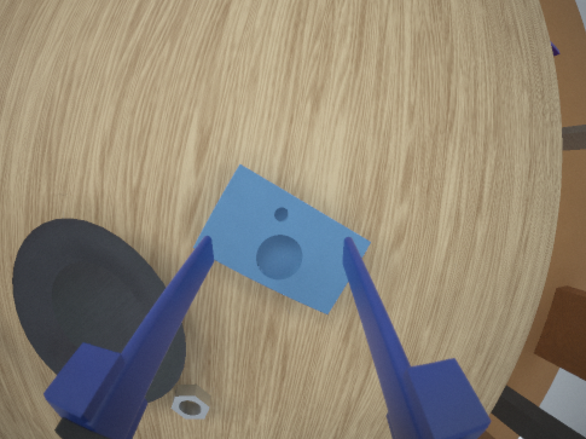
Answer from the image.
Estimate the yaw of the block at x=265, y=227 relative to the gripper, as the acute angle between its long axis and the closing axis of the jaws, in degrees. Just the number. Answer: 30
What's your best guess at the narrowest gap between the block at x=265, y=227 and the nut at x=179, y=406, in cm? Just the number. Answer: 12.6
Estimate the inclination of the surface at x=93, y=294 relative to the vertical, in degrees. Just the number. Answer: 90
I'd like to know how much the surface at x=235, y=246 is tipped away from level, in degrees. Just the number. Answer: 0
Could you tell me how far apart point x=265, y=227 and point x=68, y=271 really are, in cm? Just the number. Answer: 17.5
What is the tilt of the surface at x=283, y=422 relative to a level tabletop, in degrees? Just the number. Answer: 0
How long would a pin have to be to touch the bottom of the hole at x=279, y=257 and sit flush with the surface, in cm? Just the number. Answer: 0.9
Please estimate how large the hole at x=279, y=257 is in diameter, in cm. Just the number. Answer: 3.2
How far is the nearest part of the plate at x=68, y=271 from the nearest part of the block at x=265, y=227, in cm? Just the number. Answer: 3.4
